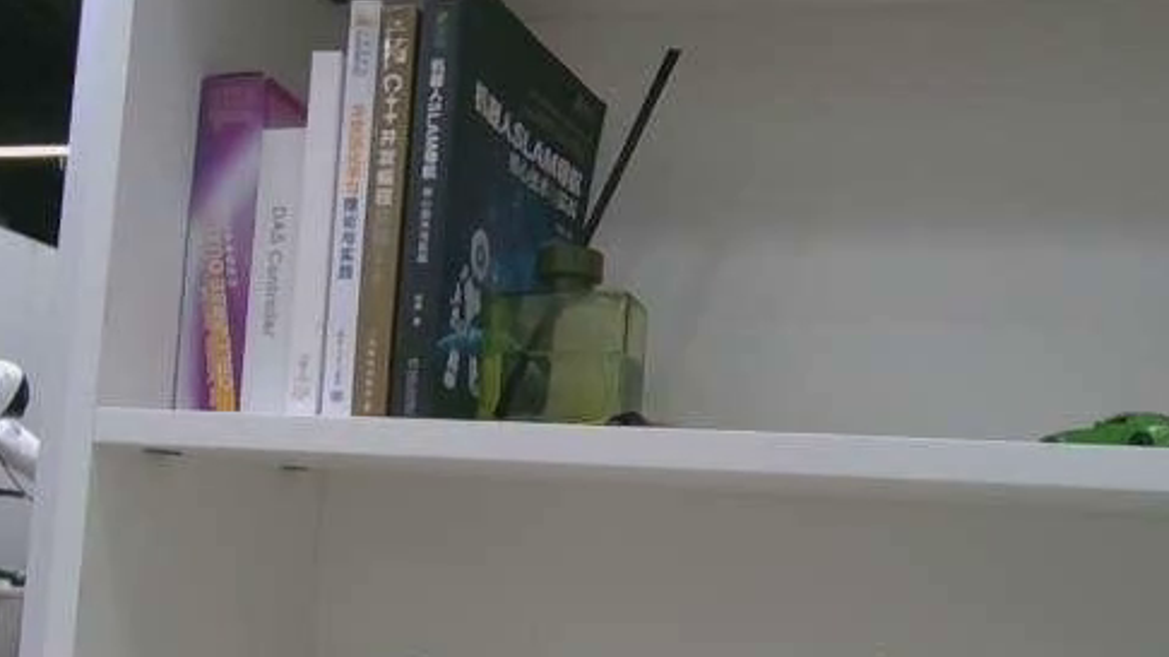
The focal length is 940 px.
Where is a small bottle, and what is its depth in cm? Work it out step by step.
Location: (566, 340)
Opposite edges: (486, 327), (642, 336)
Size in the image = √((642 - 486)² + (336 - 327)²) = 156 px
Real size ≈ 9.2 cm
Distance from the camera = focal length · real size / size in the image = 940 · 9.2 / 156 = 55.4 cm
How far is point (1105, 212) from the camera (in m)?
0.60
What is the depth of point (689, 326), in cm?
65.2
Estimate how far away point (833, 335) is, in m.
0.63
